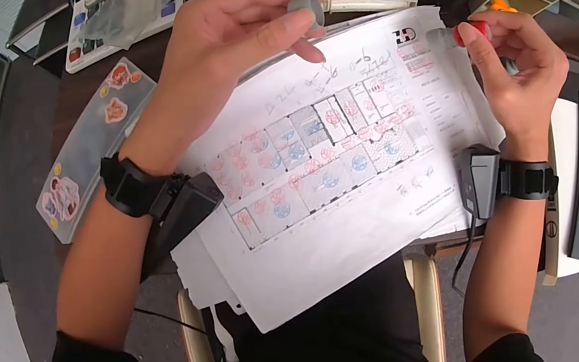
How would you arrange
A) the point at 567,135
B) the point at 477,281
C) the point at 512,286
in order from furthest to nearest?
1. the point at 567,135
2. the point at 477,281
3. the point at 512,286

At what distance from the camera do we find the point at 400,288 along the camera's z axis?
0.50m

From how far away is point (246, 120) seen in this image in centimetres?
27.0

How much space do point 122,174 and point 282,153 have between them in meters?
0.14

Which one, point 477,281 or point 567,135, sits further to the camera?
point 567,135

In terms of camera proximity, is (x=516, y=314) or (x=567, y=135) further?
(x=567, y=135)

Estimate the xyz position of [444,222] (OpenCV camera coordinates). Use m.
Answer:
(0.152, 0.039, 0.271)

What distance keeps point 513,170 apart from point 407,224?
0.12 metres

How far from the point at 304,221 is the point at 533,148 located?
0.22 m

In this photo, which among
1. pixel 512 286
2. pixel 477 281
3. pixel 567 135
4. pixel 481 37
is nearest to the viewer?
pixel 481 37

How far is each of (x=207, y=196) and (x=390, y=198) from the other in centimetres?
15.9

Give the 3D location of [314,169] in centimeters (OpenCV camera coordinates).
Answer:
(2.2, -1.0, 26.5)

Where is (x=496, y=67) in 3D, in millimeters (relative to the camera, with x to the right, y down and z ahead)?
(150, -94, 183)

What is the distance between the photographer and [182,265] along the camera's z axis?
0.880ft

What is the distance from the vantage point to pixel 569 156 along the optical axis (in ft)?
1.14

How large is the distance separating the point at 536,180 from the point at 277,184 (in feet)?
0.77

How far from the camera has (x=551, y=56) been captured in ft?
0.50

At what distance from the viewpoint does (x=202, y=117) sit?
20.6 centimetres

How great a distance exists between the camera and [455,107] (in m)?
0.27

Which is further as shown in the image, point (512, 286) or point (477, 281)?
point (477, 281)

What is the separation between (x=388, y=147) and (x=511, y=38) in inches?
6.29

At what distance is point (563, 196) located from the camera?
34.6 centimetres

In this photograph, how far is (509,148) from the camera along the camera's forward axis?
0.23 m
